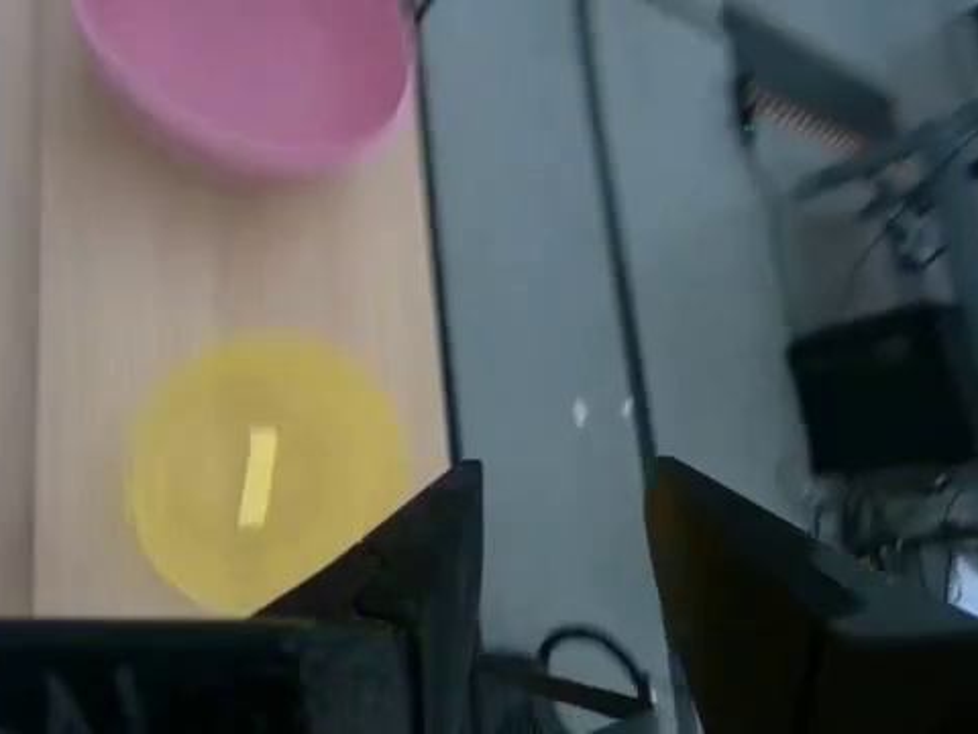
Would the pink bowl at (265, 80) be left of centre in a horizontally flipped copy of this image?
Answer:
No
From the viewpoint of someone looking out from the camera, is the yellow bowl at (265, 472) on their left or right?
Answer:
Left
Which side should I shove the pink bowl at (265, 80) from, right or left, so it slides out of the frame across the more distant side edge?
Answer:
Left
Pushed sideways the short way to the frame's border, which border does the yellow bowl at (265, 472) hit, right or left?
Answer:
Left
